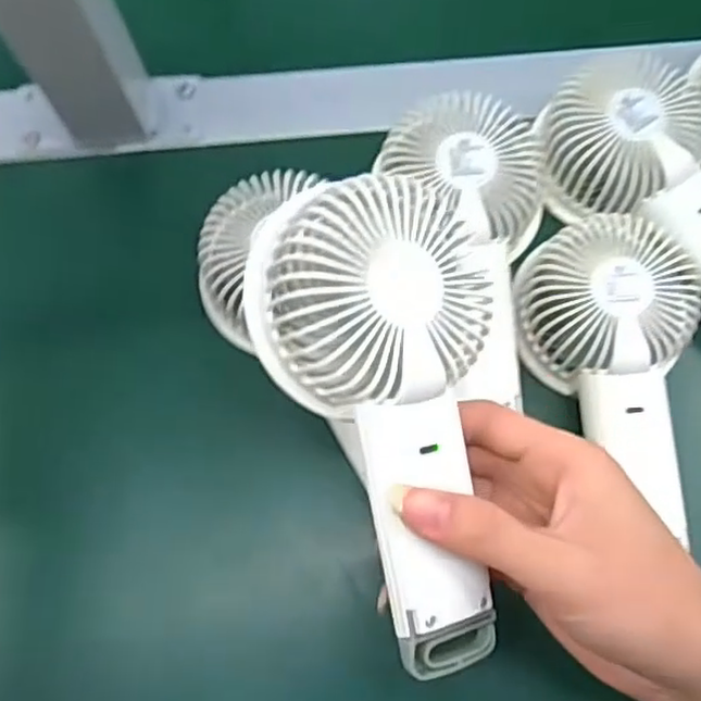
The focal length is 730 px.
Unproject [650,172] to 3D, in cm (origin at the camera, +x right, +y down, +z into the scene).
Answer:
(14.9, -8.3, 36.1)

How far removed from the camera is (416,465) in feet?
0.870

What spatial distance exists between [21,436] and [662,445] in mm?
318

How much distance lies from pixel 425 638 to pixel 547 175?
25.0cm

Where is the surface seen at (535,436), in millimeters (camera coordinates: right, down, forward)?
(71, 35, 270)

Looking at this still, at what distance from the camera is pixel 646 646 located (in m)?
0.229

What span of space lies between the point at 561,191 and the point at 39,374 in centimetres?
28.8

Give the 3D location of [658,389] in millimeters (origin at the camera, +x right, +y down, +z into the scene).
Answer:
(146, 21, 334)

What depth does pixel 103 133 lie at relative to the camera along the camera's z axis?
16.02 inches

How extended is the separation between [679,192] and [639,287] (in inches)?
2.45

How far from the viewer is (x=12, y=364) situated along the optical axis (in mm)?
389

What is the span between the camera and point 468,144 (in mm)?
361

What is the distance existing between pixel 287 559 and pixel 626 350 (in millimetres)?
200

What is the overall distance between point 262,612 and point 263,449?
86mm

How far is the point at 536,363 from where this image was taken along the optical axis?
364 mm

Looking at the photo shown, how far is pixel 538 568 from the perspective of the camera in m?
0.238

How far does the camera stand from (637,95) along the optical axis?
1.213ft

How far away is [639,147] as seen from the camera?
0.362 metres
